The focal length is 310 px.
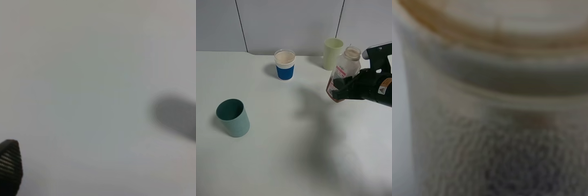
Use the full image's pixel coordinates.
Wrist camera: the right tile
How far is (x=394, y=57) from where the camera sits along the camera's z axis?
0.32 meters

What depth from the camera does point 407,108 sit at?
0.899ft

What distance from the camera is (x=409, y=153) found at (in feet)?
0.81

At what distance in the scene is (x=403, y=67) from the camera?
307 millimetres

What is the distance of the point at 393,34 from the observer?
33.9 cm

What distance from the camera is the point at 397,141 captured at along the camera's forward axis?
255mm
